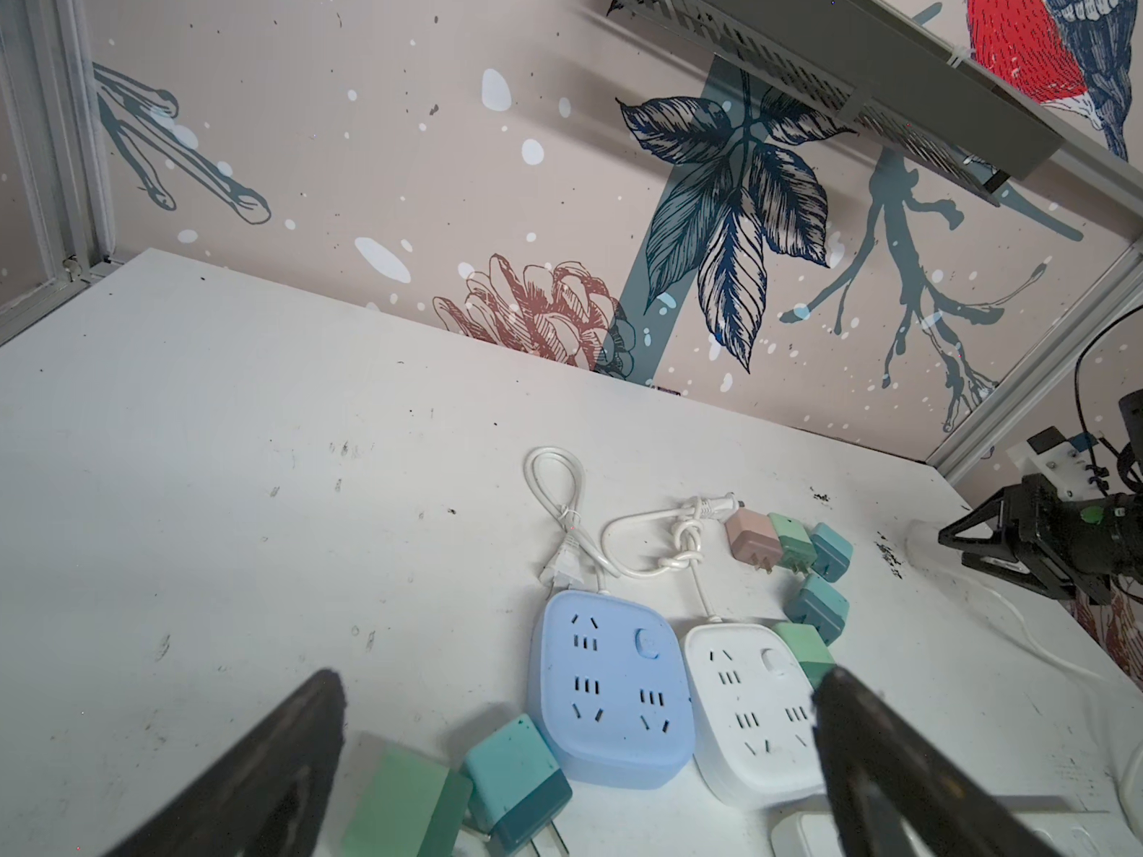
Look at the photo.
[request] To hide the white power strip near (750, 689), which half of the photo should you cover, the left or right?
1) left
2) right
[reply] 2) right
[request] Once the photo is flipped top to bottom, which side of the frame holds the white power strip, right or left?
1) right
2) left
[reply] 1) right
